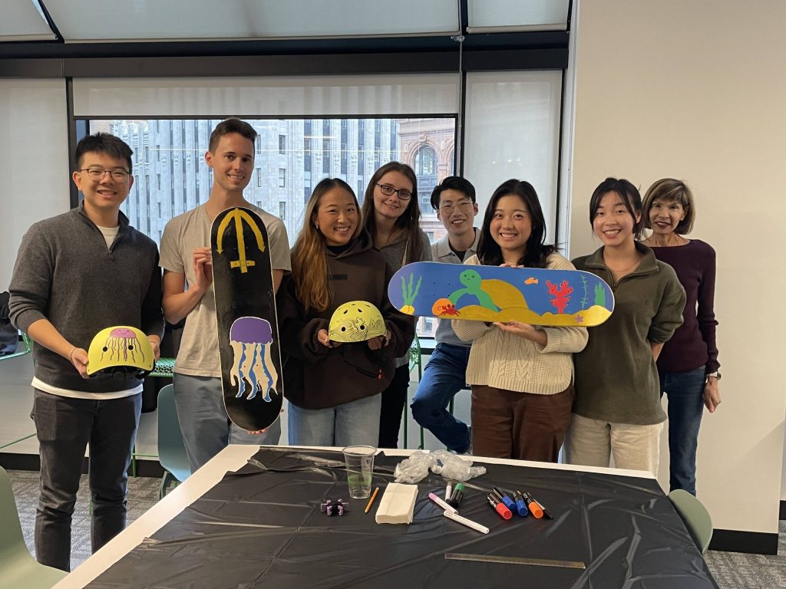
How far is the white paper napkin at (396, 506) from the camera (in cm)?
142.8
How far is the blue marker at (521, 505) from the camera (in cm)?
144.2
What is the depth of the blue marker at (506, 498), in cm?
146.4
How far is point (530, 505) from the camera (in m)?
1.44
